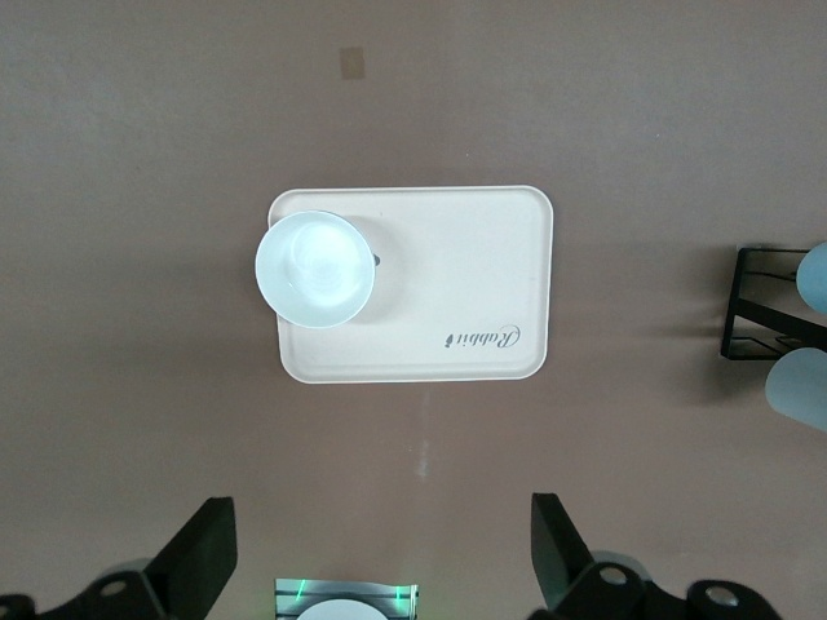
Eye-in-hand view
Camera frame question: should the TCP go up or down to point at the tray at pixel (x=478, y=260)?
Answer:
Up
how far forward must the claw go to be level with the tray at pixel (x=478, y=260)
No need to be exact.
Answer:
Approx. 40 centimetres
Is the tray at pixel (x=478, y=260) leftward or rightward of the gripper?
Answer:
Right
